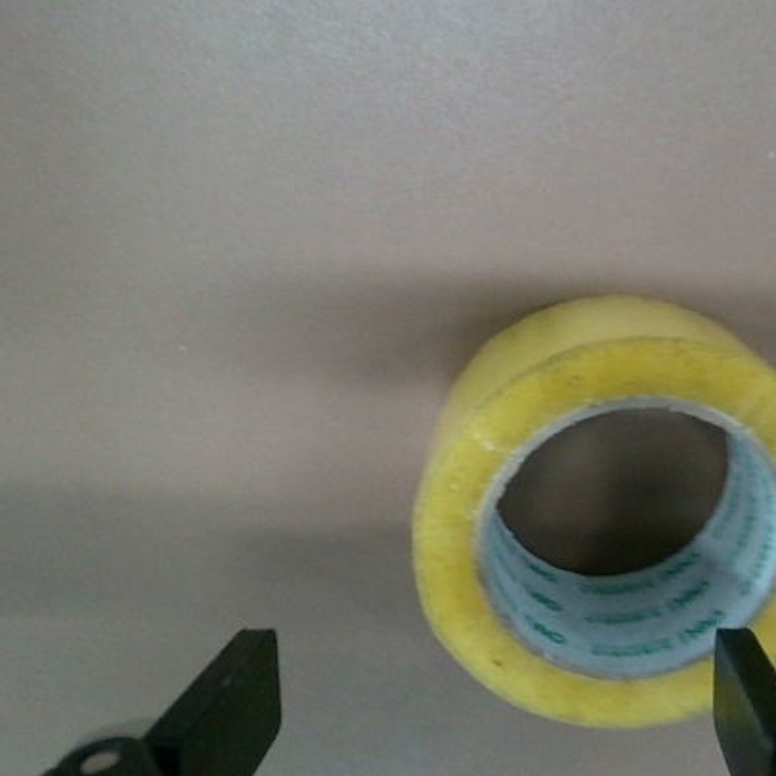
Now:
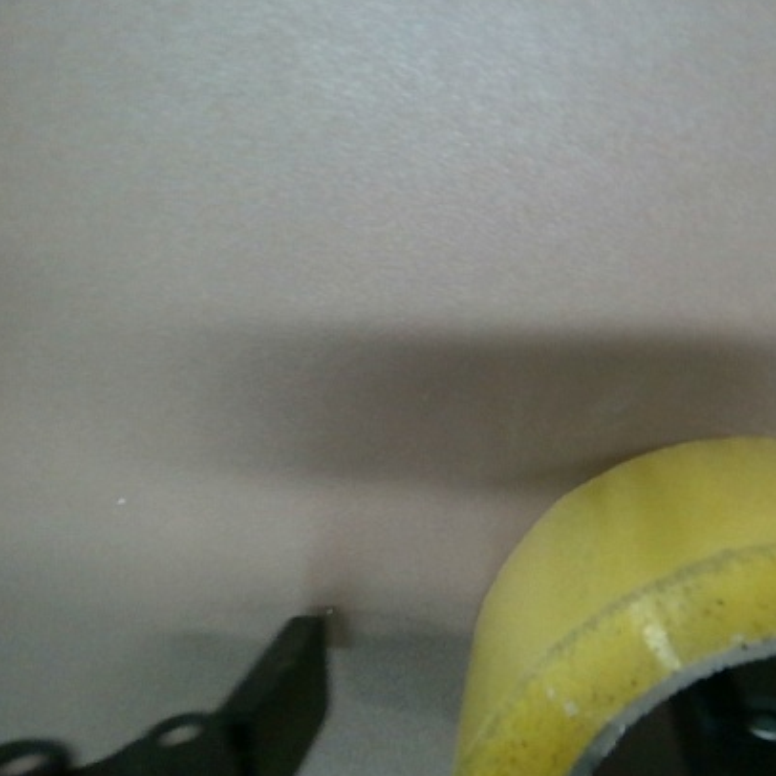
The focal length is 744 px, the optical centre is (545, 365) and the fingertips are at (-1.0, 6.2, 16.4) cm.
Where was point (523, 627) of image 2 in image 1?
[461, 408]
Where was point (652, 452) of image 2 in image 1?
[553, 305]
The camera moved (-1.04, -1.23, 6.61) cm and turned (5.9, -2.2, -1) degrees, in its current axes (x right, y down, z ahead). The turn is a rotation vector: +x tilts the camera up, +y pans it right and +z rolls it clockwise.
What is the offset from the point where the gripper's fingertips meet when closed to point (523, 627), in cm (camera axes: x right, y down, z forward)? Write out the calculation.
In image 1: (461, 408)
Lens distortion: small
With the camera's turn undone = (461, 408) rotated by (-5.9, 2.2, 1) degrees = (488, 484)
Disparity in y = 484 − 627 = -143 px
Pixels from centre = 484 − 365 = 119 px
Depth = (focal length × move down − pixels from centre × move ahead) / disparity = (744 × (-1.23) − 119 × 6.61) / (-143) = (-915.12 − 786.59) / (-143) = -1701.71 / (-143) = 11.9 cm
Right of the camera = (x − centre x) × depth / focal length = (523 − 545) × 11.9 / 744 = -0.4 cm
Down from the camera = (y − centre y) × depth / focal length = (627 − 365) × 11.9 / 744 = 4.2 cm
Offset = (right, down, depth) − fingertips = (-0.4, 4.2, 11.9) − (-1.0, 6.2, 16.4) = (0.6, -2.0, -4.5) cm
Would the fingertips close on that exact spot? no
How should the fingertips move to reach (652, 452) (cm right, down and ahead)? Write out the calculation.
In image 1: (553, 305)
Lens distortion: small
With the camera's turn undone = (553, 305) rotated by (-5.9, 2.2, 1) degrees = (582, 382)
Disparity in x = 582 − 652 = -70 px
Pixels from centre = 582 − 545 = 37 px
Depth = (focal length × move right − pixels from centre × move ahead) / disparity = (744 × (-1.04) − 37 × 6.61) / (-70) = (-773.76 − 244.57) / (-70) = -1018.33 / (-70) = 14.5 cm
Right of the camera = (x − centre x) × depth / focal length = (652 − 545) × 14.5 / 744 = 2.1 cm
Down from the camera = (y − centre y) × depth / focal length = (452 − 365) × 14.5 / 744 = 1.7 cm
Offset = (right, down, depth) − fingertips = (2.1, 1.7, 14.5) − (-1.0, 6.2, 16.4) = (3.1, -4.5, -1.9) cm
Would the fingertips close on that exact spot? no
